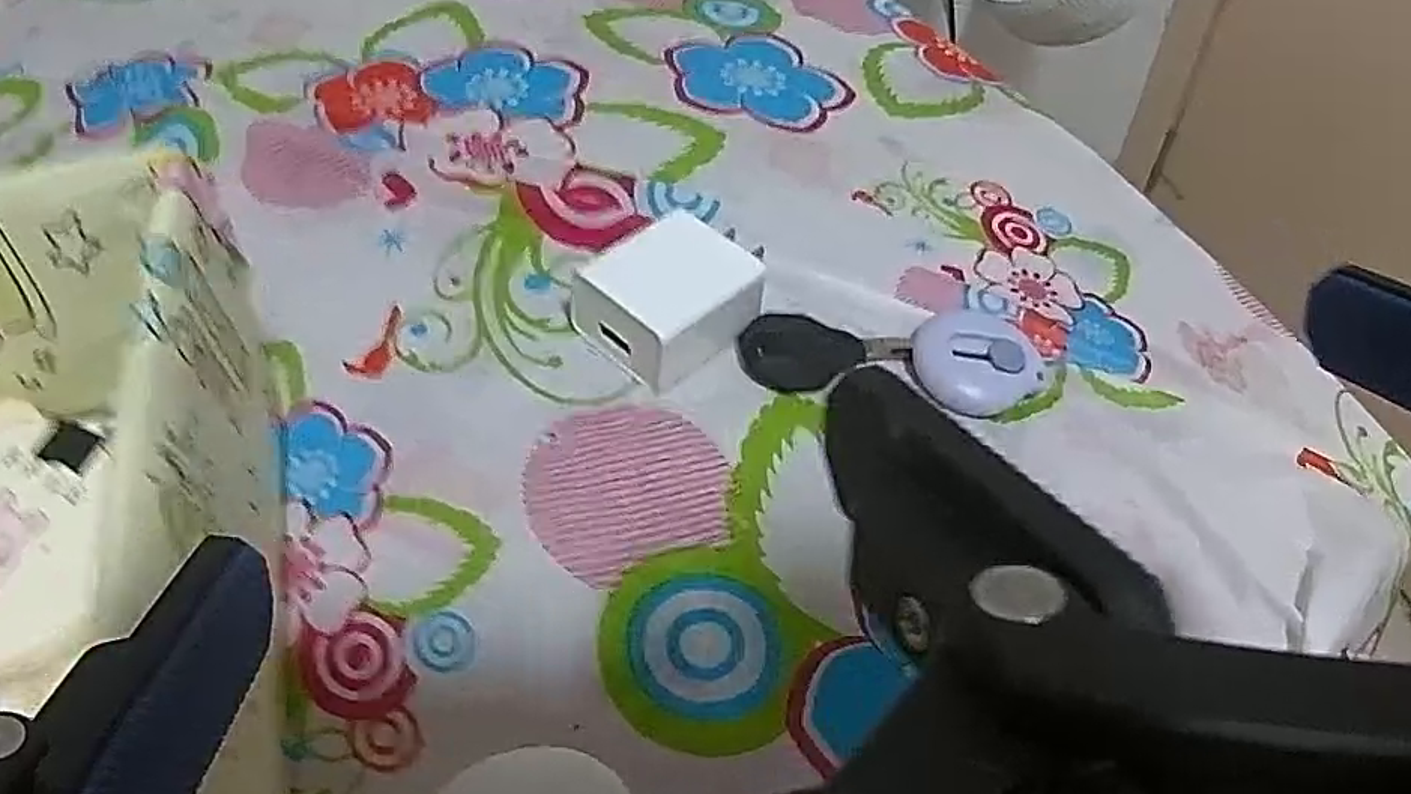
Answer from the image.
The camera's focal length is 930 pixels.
1. How wide must the gripper open to fit around the white charger at 669,296? Write numbers in words.
five centimetres
2. What is the depth value of the white charger at 669,296? Write numbers in words.
twenty-six centimetres
